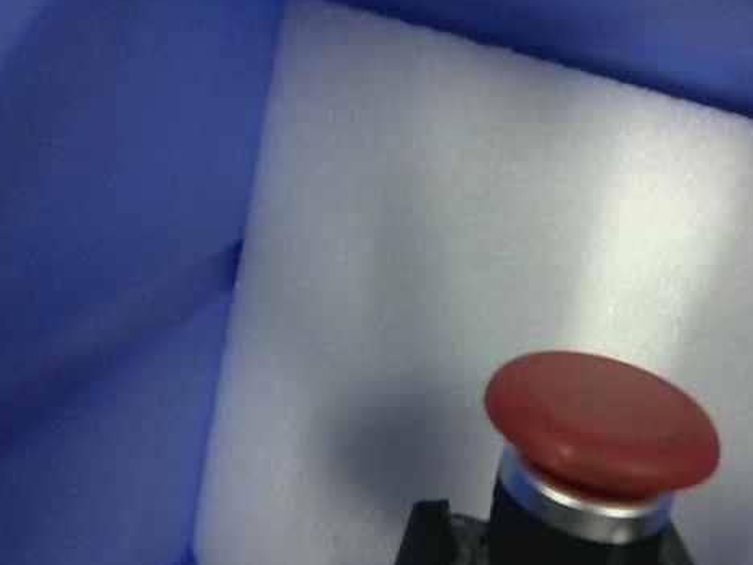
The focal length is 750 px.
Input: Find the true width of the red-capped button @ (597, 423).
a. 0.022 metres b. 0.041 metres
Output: b.
